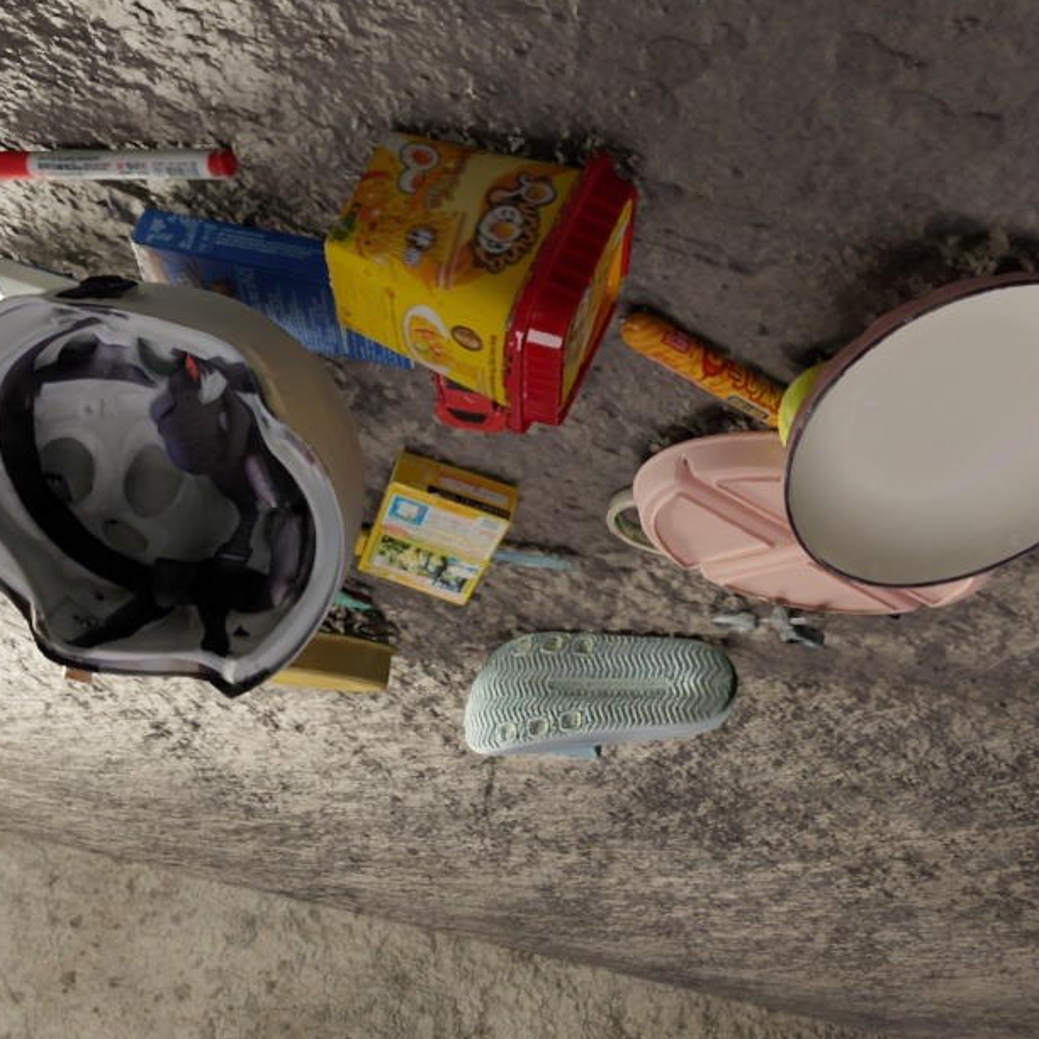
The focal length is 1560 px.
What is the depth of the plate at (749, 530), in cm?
96.7
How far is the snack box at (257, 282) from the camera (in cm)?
87.9
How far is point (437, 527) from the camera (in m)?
1.10
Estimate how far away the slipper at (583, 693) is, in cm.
130.0
